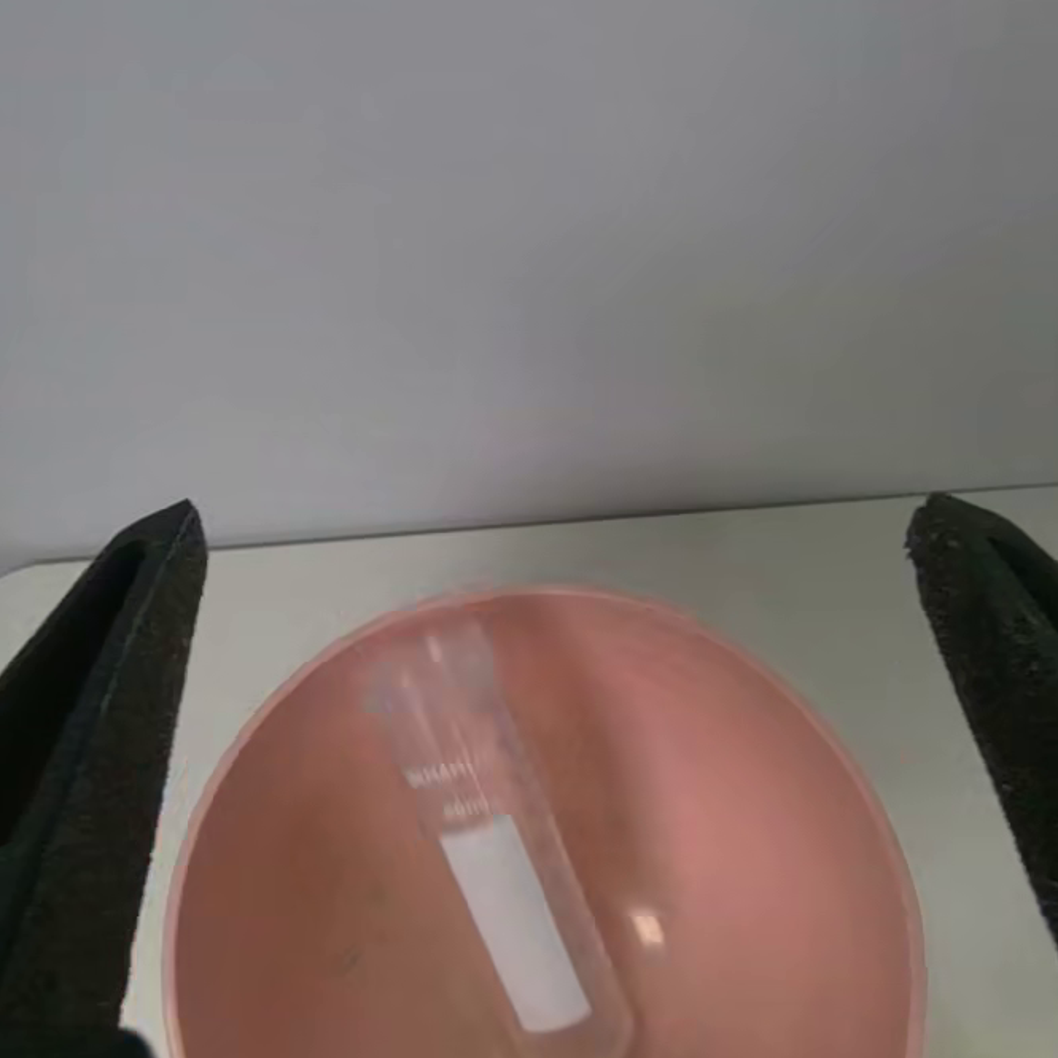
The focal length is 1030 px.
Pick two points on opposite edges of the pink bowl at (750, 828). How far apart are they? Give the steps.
Physical size ≈ 14.5 cm
Edges: (183, 855), (898, 848)
Size in pixels = √((898 - 183)² + (855 - 848)²) = 715 px
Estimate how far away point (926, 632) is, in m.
0.317
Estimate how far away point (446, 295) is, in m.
0.243
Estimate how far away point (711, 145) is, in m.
0.212
